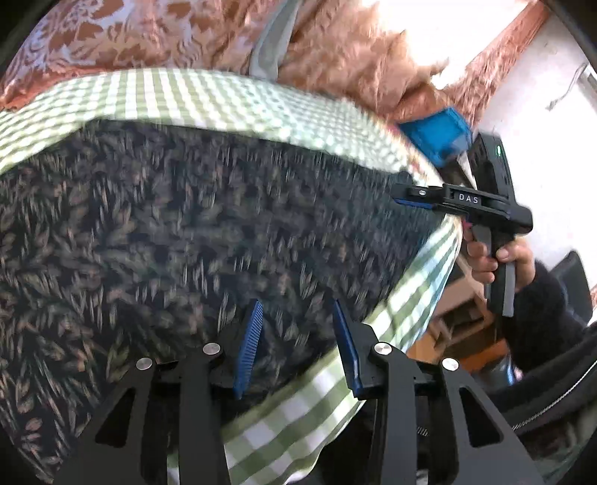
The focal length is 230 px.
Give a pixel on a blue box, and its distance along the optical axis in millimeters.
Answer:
[436,134], 706 millimeters

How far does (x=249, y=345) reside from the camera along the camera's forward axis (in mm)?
86

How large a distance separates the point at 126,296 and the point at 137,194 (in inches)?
2.90

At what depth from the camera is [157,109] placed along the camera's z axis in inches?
7.99

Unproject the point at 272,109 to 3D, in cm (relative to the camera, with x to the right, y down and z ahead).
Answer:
(-4.7, -24.4, 34.9)

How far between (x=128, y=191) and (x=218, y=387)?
140 mm

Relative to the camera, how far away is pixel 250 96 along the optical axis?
0.335m

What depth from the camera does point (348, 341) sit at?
8.5 centimetres

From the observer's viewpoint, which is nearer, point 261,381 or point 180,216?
point 261,381

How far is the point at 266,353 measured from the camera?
117 mm

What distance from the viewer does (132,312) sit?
9.1 cm

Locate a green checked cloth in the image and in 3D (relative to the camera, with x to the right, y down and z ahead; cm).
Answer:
(209, 100), at (-13.2, -22.0, 27.1)

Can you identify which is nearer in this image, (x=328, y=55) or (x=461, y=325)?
(x=328, y=55)

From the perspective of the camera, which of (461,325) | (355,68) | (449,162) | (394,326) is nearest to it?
(394,326)

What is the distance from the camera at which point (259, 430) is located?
0.098 metres

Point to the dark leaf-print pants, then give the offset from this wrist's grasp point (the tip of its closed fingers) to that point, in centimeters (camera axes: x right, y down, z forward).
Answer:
(186, 231), offset (-7.2, -4.6, 0.5)

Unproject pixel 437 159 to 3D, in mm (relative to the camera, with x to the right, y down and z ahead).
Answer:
(564, -364, 760)

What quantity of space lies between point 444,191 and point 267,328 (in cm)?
19.9

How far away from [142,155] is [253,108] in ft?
0.787

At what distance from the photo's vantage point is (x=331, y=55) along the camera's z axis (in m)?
0.394
